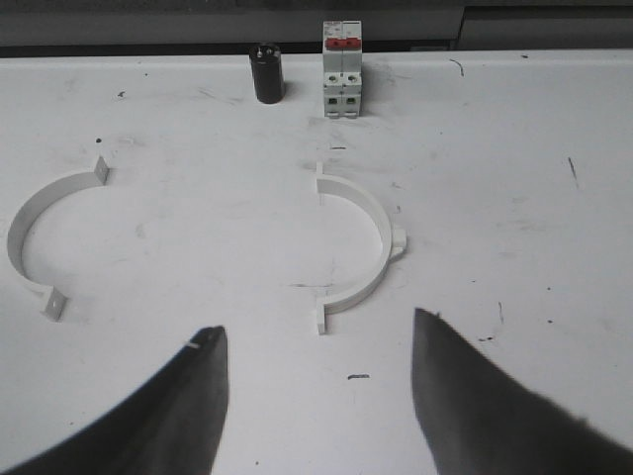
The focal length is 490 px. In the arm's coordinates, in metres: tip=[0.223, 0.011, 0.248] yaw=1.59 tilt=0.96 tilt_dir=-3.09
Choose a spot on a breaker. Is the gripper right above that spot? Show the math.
Breaker: pixel (341, 35)
Going straight down, the gripper lands: below the picture
Error right in the picture ≈ 0.014 m
Error up in the picture ≈ 0.352 m
Picture right, in the arm's axes = (cos(yaw), sin(yaw)) = (cos(1.59), sin(1.59)) = (-0.019, 1.000)
Picture up, in the arm's axes = (-sin(yaw), cos(yaw)) = (-1.000, -0.019)
Move = error right × picture right + error up × picture up = 0.014 × (-0.019, 1.000) + 0.352 × (-1.000, -0.019) = (-0.352, 0.007) m
Goal = tip + move = (0.223, 0.011) + (-0.352, 0.007) = (-0.129, 0.018) m
Distance to move = √((-0.352)² + 0.007²) = 0.352 m
Lined up (within 0.02 m)? 0.352 ≥ 0.02, so no
